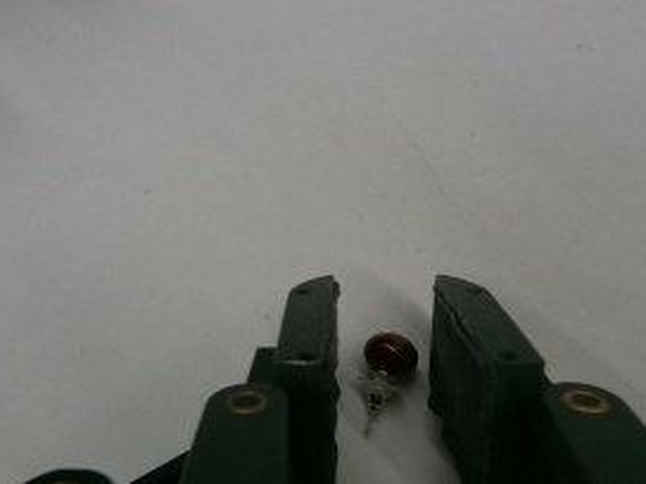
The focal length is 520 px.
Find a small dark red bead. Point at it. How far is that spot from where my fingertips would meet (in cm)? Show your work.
Where the fingertips would meet: at (379, 314), depth ≈ 11.2 cm
Small dark red bead: at (390, 349), depth ≈ 10.4 cm
Ahead = object depth - fingertip depth = 10.4 - 11.2 = -0.8 cm
Right of the fingertips ≈ 0.2 cm
Down from the fingertips ≈ 0.7 cm
Total distance = √(ahead² + right² + down²) = √((-0.8)² + 0.2² + 0.7²) = 1.1 cm
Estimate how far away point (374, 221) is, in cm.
13.0
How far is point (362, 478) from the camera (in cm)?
10.3
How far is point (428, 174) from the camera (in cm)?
13.5
